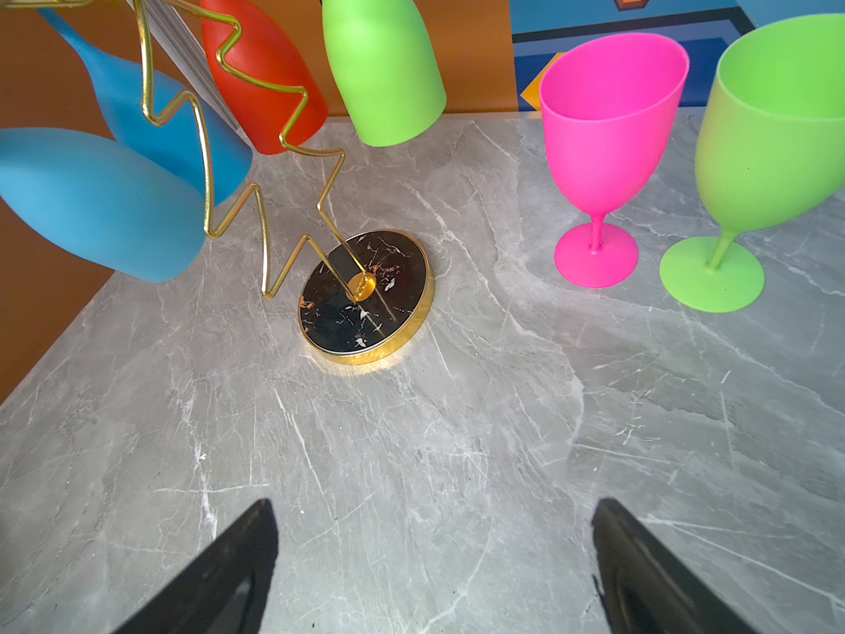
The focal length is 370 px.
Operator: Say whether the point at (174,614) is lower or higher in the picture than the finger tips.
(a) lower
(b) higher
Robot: (a) lower
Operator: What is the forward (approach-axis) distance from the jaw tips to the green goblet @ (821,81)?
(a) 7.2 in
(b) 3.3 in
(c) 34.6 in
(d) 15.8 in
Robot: (a) 7.2 in
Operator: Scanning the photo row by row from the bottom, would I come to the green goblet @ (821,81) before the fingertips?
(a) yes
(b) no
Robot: (b) no
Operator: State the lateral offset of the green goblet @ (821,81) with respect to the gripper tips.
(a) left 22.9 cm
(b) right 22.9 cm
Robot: (b) right 22.9 cm
